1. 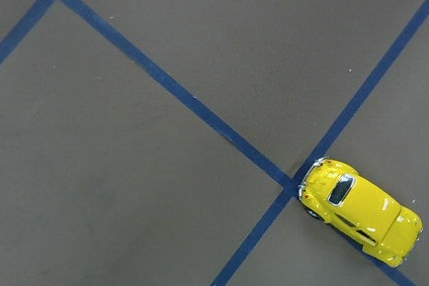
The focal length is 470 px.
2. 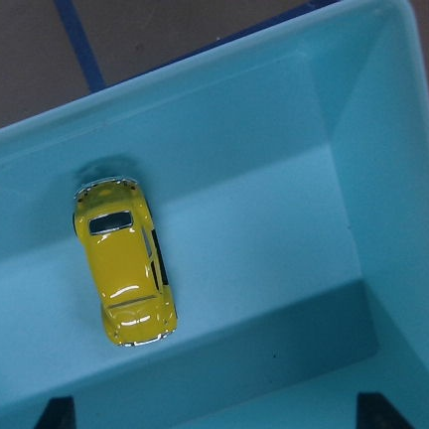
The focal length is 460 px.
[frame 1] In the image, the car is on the right.
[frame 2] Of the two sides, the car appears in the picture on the left.
